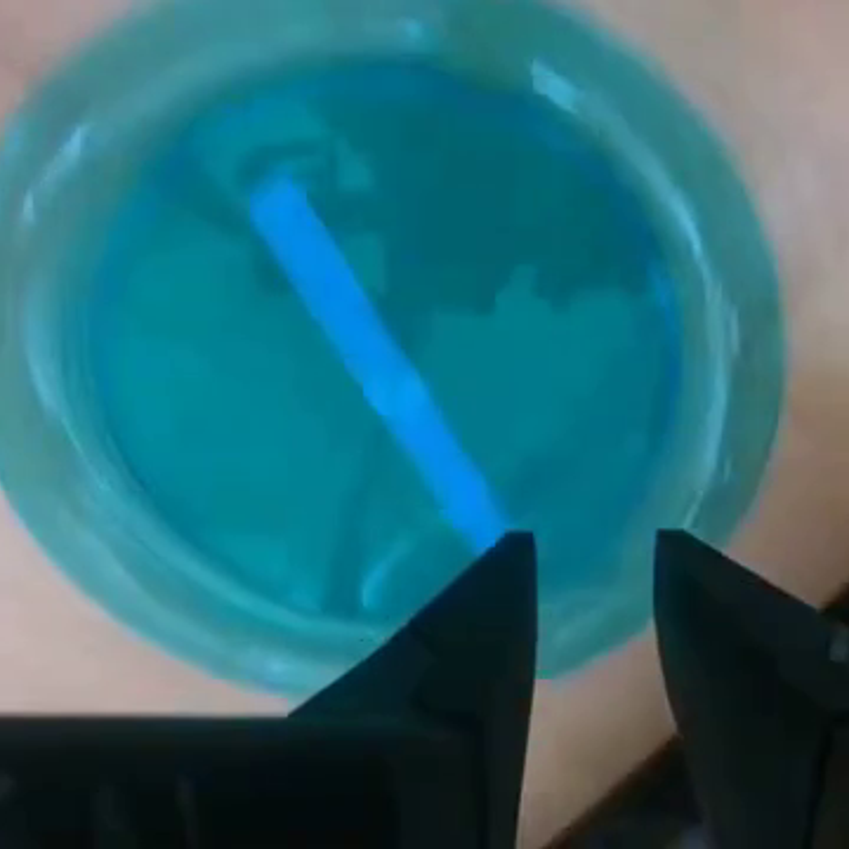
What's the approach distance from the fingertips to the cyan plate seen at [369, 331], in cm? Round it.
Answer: About 6 cm.
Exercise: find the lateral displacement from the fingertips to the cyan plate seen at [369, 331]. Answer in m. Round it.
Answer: 0.04 m left.
